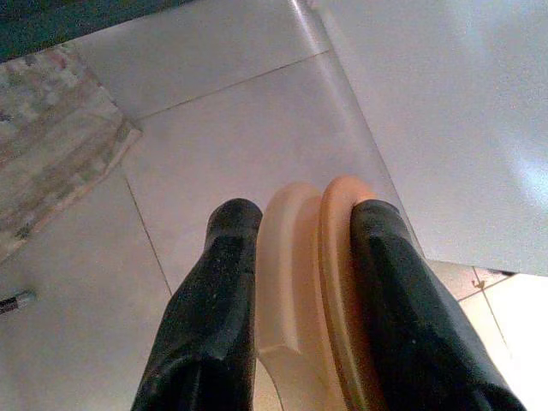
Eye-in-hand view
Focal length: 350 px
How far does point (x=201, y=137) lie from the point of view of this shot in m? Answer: 0.694
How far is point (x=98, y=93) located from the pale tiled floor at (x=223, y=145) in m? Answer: 0.259
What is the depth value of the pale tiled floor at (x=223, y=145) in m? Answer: 0.696
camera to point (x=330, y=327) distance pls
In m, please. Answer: 0.068
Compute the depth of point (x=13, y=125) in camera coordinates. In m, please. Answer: 0.649
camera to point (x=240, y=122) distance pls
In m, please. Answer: 0.700
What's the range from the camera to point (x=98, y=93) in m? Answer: 0.668
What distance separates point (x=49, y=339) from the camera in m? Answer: 0.656
